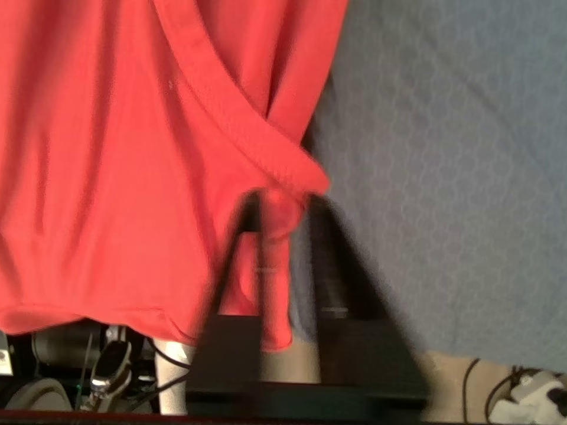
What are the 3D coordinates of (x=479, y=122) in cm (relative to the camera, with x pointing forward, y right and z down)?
(15.7, 7.7, -3.6)

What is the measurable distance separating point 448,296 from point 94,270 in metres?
0.164

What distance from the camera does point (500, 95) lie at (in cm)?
15.5

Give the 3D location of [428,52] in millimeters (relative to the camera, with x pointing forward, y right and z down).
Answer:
(149, 55, -61)

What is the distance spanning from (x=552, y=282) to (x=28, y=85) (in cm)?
23.1

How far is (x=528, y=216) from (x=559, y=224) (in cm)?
1.2

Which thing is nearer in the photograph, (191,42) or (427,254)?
(191,42)

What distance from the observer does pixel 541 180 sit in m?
0.163

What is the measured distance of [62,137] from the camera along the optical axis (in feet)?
0.476

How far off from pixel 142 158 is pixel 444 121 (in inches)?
4.75

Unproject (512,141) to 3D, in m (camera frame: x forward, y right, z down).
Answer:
(0.160, 0.091, -0.029)

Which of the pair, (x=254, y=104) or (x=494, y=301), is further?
(x=494, y=301)

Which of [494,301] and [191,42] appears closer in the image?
[191,42]

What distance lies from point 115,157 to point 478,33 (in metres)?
0.147

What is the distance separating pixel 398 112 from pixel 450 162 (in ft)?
0.099

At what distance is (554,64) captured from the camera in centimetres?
15.3

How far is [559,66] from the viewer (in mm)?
154

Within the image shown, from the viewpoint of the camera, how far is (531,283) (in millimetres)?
176

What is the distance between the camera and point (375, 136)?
15.7cm

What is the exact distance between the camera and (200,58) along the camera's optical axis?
122 millimetres

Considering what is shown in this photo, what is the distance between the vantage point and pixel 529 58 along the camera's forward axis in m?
0.152
